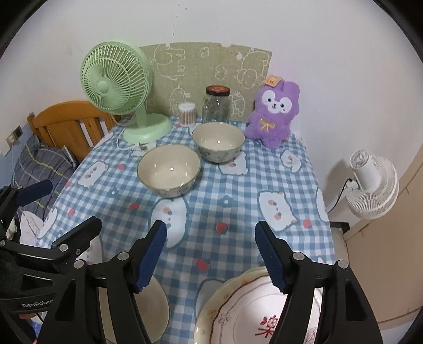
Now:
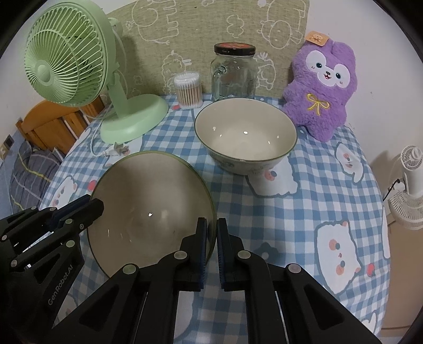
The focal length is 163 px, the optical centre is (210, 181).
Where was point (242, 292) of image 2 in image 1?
[213, 218]
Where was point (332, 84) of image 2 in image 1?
[277, 111]
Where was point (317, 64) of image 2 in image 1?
[268, 99]
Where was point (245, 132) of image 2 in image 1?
[218, 141]
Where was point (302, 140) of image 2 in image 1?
[256, 147]
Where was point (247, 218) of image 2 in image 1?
[217, 184]
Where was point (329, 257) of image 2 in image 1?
[268, 208]
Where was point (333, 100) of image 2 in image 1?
[277, 121]
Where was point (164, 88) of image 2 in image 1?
[169, 111]
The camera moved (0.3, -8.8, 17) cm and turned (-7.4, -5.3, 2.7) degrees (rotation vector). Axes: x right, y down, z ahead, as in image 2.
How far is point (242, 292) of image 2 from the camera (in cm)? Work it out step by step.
Same point in image 1: (213, 218)
Lens distortion: too large to triangulate
Depth ≈ 14.3 cm
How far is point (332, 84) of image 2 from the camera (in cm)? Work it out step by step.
Same point in image 1: (277, 111)
Lens distortion: too large to triangulate
Depth ≈ 18.0 cm
